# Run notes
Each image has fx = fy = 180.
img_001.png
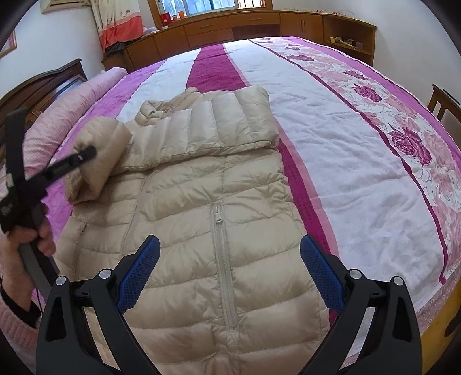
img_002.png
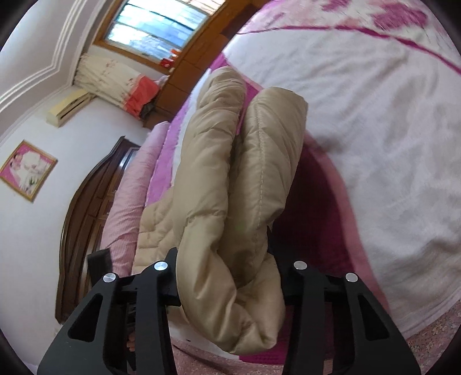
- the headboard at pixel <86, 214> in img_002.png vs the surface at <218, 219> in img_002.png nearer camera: surface at <218, 219> in img_002.png
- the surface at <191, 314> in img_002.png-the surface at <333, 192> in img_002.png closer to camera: surface at <191, 314> in img_002.png
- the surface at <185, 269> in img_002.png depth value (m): 0.07
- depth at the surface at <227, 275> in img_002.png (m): 0.07
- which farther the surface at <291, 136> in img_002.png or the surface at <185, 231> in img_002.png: surface at <291, 136> in img_002.png
